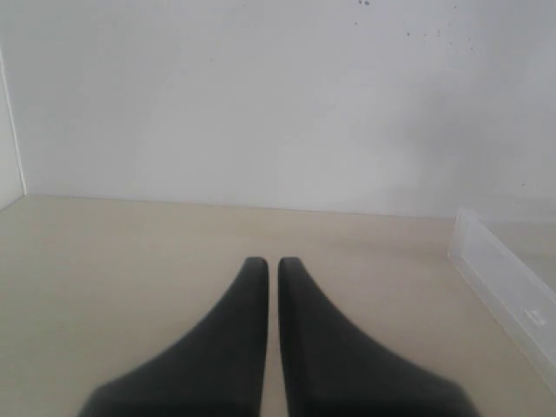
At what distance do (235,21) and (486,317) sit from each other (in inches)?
17.79

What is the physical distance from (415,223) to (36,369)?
498mm

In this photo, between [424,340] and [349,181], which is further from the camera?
[349,181]

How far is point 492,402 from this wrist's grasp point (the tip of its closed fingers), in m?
0.309

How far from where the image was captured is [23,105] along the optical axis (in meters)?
0.623

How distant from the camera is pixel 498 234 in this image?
1.956ft

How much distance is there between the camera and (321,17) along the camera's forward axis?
0.546m

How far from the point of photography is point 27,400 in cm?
32.8

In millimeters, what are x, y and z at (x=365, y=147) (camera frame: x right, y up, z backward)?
(127, 60, -610)

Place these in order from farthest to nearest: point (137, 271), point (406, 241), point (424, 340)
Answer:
1. point (406, 241)
2. point (137, 271)
3. point (424, 340)

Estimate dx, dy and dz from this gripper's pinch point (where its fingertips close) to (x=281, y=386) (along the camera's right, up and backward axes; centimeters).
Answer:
(0.2, -12.7, -22.7)

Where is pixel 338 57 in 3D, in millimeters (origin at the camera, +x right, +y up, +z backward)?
(81, 173, -564)

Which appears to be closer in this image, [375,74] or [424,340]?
[424,340]

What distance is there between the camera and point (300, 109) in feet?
1.948

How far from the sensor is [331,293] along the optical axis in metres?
0.465

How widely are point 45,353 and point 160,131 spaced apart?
336 millimetres

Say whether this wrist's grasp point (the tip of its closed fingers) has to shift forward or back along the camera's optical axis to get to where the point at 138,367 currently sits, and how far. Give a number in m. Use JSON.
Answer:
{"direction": "forward", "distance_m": 0.243}

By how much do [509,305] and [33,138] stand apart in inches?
26.02

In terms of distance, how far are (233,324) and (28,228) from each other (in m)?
0.602

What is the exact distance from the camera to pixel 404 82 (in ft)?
1.874

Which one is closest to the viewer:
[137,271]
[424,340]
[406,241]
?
[424,340]

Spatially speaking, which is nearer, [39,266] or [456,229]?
[39,266]

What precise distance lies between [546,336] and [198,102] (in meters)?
0.481

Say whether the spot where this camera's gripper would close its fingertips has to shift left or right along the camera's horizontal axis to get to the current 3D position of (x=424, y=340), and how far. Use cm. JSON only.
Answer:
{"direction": "right", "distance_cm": 13.6}

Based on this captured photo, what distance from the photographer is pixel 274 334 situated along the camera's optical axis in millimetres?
114

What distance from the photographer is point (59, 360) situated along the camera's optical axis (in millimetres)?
366

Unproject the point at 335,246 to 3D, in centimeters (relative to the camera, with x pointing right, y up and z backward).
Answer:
(7.8, -7.5, -56.2)
